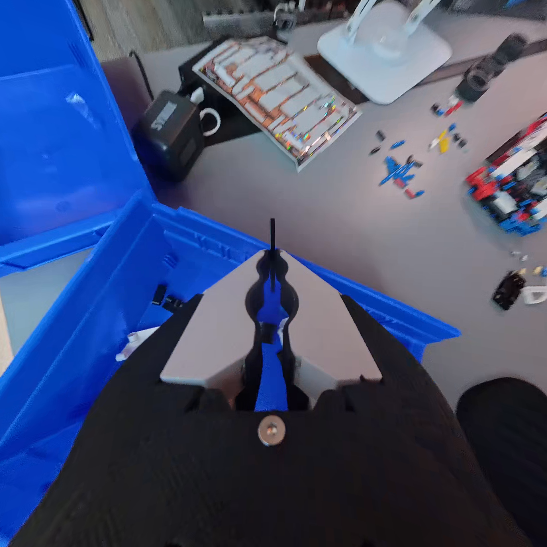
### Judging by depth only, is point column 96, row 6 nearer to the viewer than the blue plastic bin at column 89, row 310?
no

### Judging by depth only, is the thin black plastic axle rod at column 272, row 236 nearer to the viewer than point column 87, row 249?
yes

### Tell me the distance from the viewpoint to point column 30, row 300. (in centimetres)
Roughly 24cm from the viewpoint.

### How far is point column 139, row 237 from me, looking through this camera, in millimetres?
It's about 195mm away.

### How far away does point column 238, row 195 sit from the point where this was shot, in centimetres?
30cm.

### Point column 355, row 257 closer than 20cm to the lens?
no

